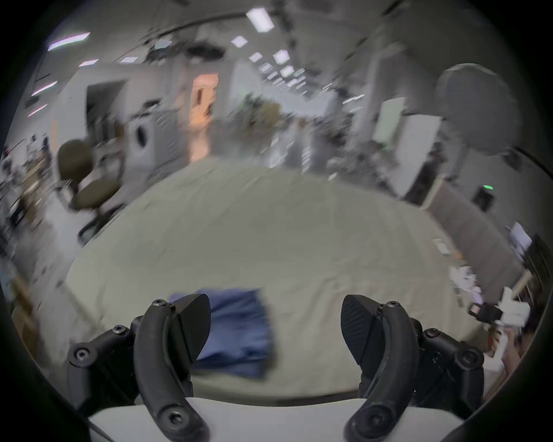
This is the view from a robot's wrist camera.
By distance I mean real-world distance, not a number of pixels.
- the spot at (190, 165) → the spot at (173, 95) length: 722 cm
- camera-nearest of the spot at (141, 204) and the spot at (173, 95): the spot at (141, 204)
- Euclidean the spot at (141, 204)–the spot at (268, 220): 54 cm
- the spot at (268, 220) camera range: 60 cm
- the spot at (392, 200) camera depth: 109 cm
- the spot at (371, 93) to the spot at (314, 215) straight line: 624 cm
